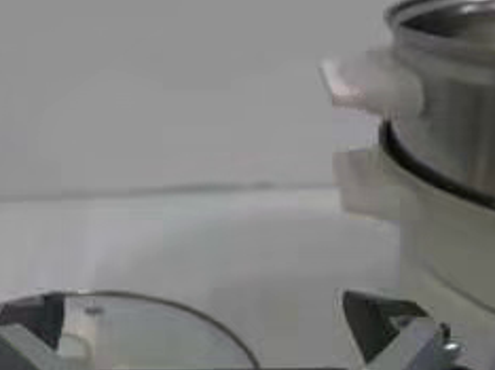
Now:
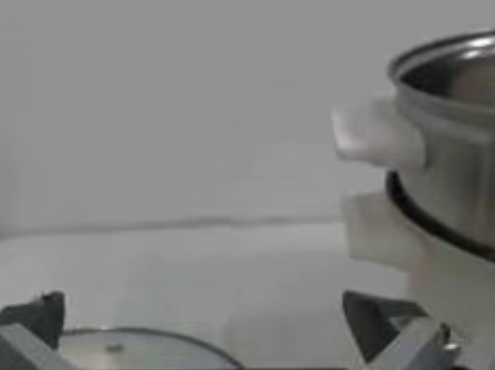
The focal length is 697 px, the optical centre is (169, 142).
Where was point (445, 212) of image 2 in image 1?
[442, 159]
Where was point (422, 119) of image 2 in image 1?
[420, 63]
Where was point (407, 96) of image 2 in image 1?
[405, 40]
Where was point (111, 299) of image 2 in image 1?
[90, 263]
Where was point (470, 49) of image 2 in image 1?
[469, 3]
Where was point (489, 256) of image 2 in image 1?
[488, 205]
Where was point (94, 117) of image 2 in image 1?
[73, 77]
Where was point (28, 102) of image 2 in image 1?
[5, 61]
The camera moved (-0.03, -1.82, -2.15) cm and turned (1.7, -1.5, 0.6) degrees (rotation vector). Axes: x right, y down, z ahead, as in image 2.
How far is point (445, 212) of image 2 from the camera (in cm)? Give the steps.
Match in image 1: (442, 159)
Lens distortion: small
With the camera's turn undone = (442, 159) rotated by (-1.7, 1.5, -0.6) degrees = (464, 177)
Disparity in y = 177 − 212 = -35 px
Pixels from centre = 177 − 142 = 35 px
Depth = (focal length × move down − pixels from centre × move ahead) ÷ disparity = (697 × (-1.82) − 35 × (-2.15)) ÷ (-35) = (-1268.54 − (-75.25)) ÷ (-35) = -1193.29 ÷ (-35) = 34.1 cm
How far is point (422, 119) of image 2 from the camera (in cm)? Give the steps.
Match in image 1: (420, 63)
Lens distortion: small
With the camera's turn undone = (420, 63) rotated by (-1.7, 1.5, -0.6) degrees = (439, 80)
Disparity in y = 80 − 119 = -39 px
Pixels from centre = 80 − 142 = -62 px
Depth = (focal length × move down − pixels from centre × move ahead) ÷ disparity = (697 × (-1.82) − (-62) × (-2.15)) ÷ (-39) = (-1268.54 − 133.3) ÷ (-39) = -1401.84 ÷ (-39) = 35.9 cm
